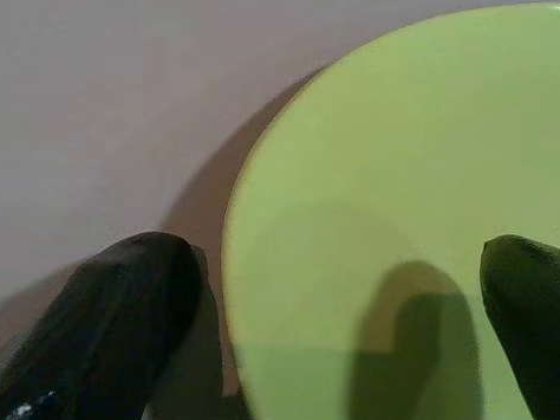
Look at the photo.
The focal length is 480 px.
Q1. Distance of the green plate at 448,182 from the lens?
A1. 12 cm or so.

Q2. Distance of the spot at 492,271 from the lens?
A2. 9 cm or so.

Q3. Distance of the spot at 59,94 from the lens?
A3. 12 cm or so.

Q4. Distance of the spot at 319,374 from the lens?
A4. 9 cm or so.

Q5. Distance of the spot at 327,166 from the lens?
A5. 11 cm or so.

Q6. Distance of the spot at 160,202 from the lens?
A6. 11 cm or so.

Q7. Let me know the depth of the spot at 327,110.
A7. I'd estimate 11 cm.

Q8. Find the distance between the spot at 345,18 and the camera.
A8. I'd estimate 15 cm.

